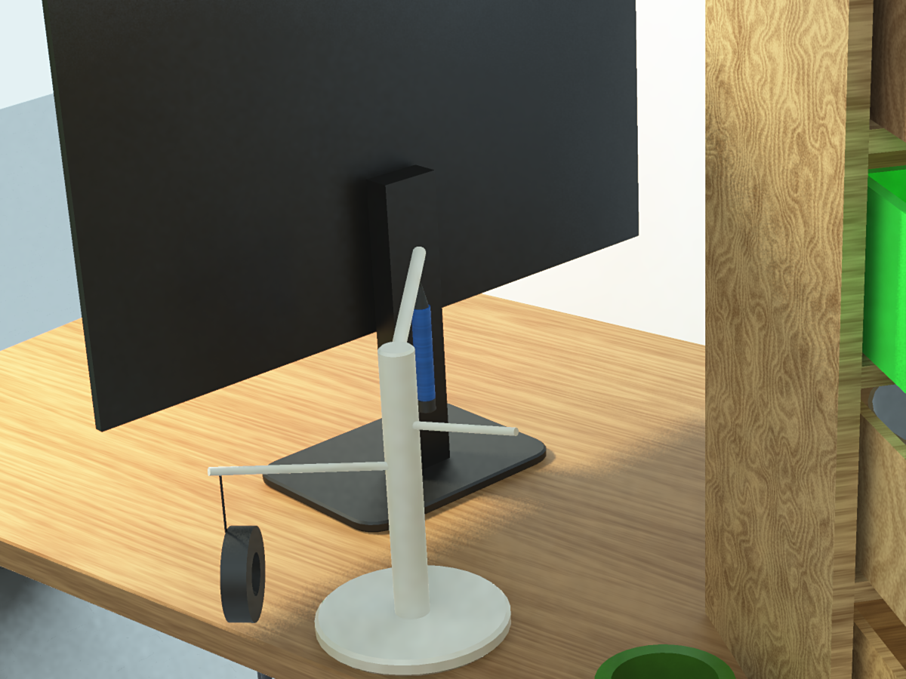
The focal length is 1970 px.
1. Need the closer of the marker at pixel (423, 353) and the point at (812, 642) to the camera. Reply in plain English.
The point at (812, 642) is in front.
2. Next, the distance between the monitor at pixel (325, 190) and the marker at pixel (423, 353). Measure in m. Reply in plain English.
Close to 0.17 m.
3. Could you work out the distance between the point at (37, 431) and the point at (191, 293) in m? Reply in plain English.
About 0.40 m apart.
